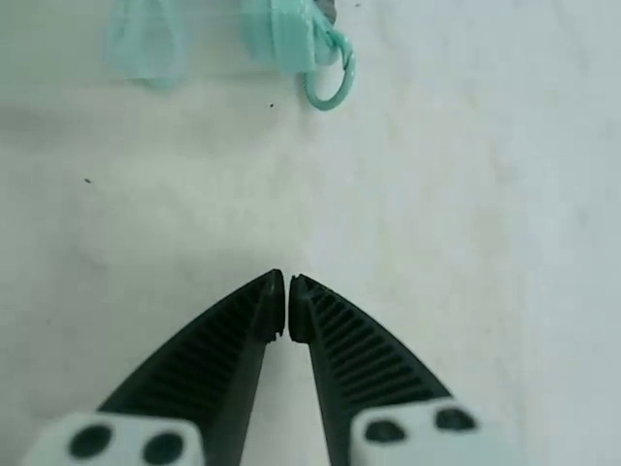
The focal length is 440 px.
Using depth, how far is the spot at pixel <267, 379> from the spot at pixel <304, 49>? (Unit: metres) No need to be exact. approximately 0.12 metres
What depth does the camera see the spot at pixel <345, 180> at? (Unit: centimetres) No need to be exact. approximately 17 centimetres
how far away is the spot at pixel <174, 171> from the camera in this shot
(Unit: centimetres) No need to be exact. approximately 16 centimetres
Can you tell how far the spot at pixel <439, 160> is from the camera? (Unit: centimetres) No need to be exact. approximately 18 centimetres
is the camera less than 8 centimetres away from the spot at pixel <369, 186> no
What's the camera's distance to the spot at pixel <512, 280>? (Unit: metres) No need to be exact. approximately 0.18 metres
